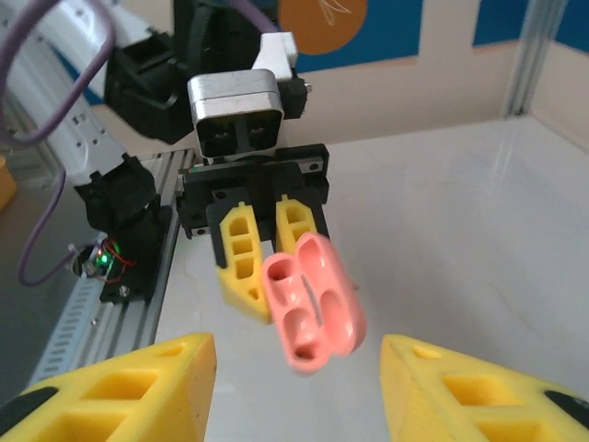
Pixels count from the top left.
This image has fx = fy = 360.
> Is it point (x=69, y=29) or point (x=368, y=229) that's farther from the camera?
point (x=368, y=229)
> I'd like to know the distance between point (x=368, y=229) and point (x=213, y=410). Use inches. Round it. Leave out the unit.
12
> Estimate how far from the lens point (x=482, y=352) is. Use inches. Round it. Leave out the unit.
15
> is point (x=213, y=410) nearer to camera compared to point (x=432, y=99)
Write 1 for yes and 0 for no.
1
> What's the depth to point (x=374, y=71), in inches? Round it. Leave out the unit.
29
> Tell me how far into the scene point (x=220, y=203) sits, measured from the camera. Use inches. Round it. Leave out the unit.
8
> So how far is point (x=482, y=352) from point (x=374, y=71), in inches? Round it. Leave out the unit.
22
